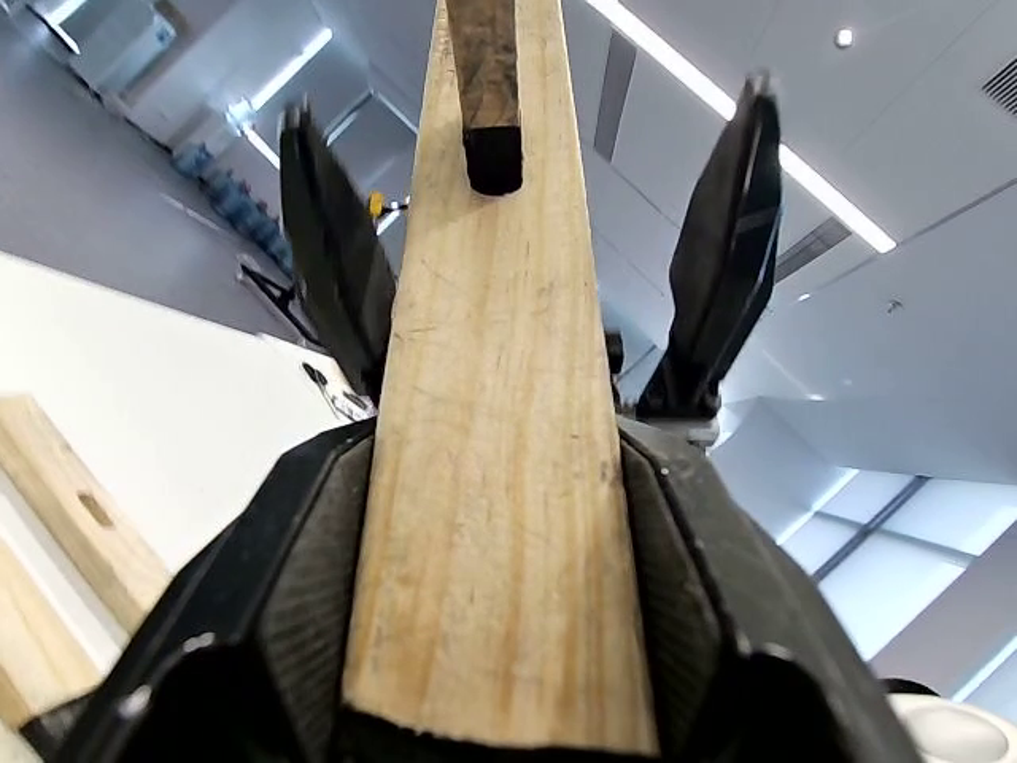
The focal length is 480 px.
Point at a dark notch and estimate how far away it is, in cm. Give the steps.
Location: (482, 24)
Edge pixels: (460, 98), (517, 95)
Apparent span = √((517 − 460)² + (98 − 95)²) = 57 px
Real span ≈ 1.1 cm
Depth = focal length × real span / apparent span = 480 × 1.1 / 57 = 9.3 cm
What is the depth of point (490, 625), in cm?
6.7
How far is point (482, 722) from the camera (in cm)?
6.2
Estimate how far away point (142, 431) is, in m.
0.430
